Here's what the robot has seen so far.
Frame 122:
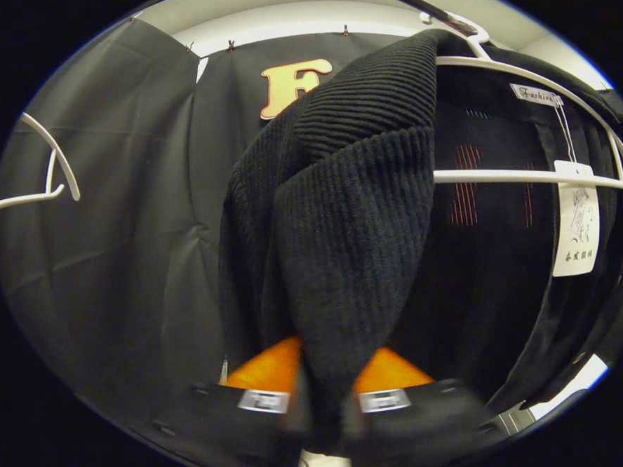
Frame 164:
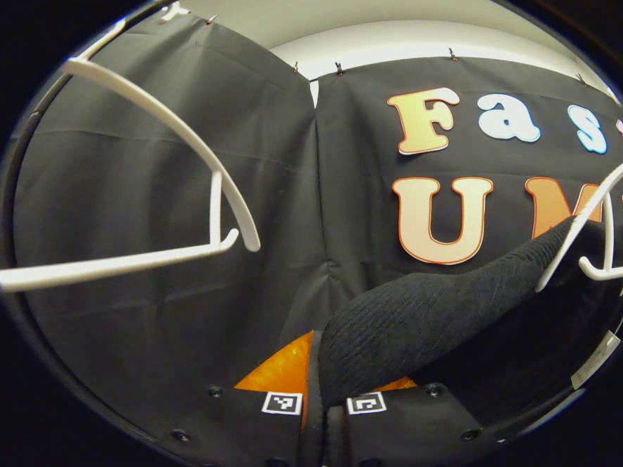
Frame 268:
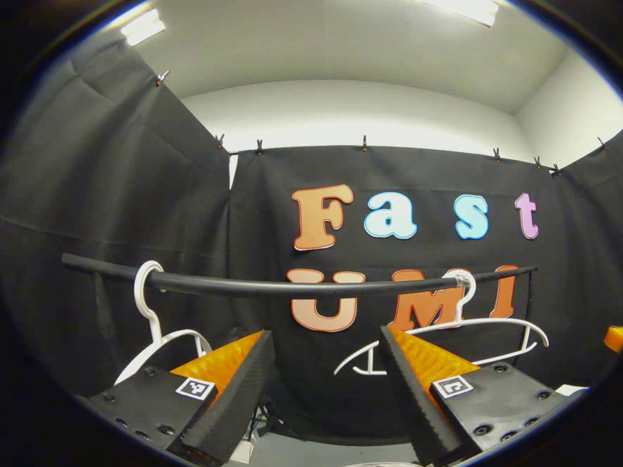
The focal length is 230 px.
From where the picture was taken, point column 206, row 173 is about 35.0 inches away.
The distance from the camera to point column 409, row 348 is 4.6 inches.
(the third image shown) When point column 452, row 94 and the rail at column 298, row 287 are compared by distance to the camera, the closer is the rail at column 298, row 287.
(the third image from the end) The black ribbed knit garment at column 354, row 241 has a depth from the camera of 3.4 inches.
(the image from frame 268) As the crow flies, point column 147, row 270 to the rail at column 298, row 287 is 5.9 inches.
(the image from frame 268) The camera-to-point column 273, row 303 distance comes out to 37.3 inches.
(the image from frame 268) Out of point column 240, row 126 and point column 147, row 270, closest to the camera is point column 147, row 270.
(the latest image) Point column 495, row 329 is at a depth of 25.8 inches.
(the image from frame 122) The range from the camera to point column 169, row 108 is 23.0 inches.
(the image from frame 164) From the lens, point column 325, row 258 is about 33.3 inches away.
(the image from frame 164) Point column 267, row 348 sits 24.2 inches from the camera.
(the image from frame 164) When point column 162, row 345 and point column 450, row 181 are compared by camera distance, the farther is point column 450, row 181.
